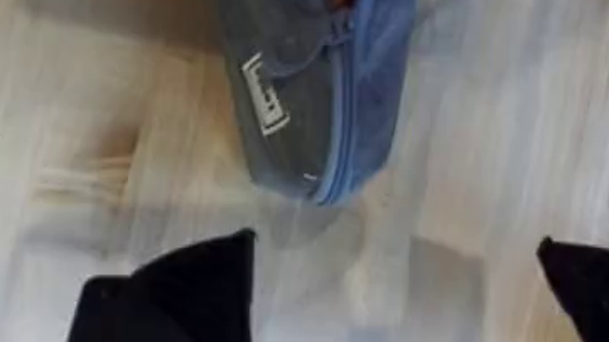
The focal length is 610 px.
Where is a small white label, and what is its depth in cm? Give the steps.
Pixel: (272, 115)
Opposite edges: (246, 60), (278, 129)
Size in pixels = sqrt((278 - 246)^2 + (129 - 60)^2) = 76 px
True size ≈ 3.9 cm
Distance from the camera = focal length * true size / size in pixels = 610 * 3.9 / 76 = 31.3 cm
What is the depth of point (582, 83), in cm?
35.3
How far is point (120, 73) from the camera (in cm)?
33.5
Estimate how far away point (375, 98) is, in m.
0.28
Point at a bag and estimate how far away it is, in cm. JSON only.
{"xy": [317, 51], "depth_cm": 25.3}
